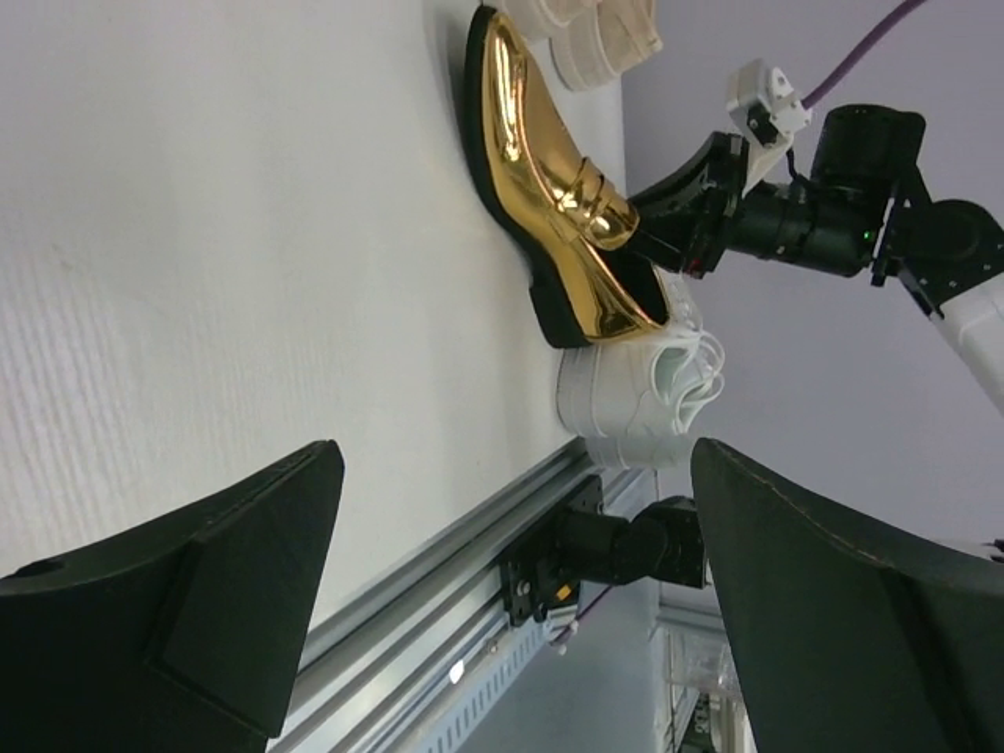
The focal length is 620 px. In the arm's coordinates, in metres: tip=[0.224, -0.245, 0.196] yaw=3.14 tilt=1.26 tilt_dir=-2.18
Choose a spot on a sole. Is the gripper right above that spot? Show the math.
Sole: pixel (552, 306)
Where the gripper would land: (115, 433)
Offset right in the picture ≈ 0.349 m
Offset up in the picture ≈ 0.090 m
Picture right, in the arm's axes = (cos(yaw), sin(yaw)) = (cos(3.14), sin(3.14)) = (-1.000, 0.002)
Picture up, in the arm's axes = (-sin(yaw), cos(yaw)) = (-0.002, -1.000)
Move = offset right · picture right + offset up · picture up = 0.349 · (-1.000, 0.002) + 0.090 · (-0.002, -1.000) = (-0.349, -0.089) m
Target = tip + move = (0.224, -0.245) + (-0.349, -0.089) = (-0.125, -0.334) m
Length of the move = √((-0.349)² + (-0.089)²) = 0.360 m
Lined up (within 0.02 m)? 0.360 ≥ 0.02, so no
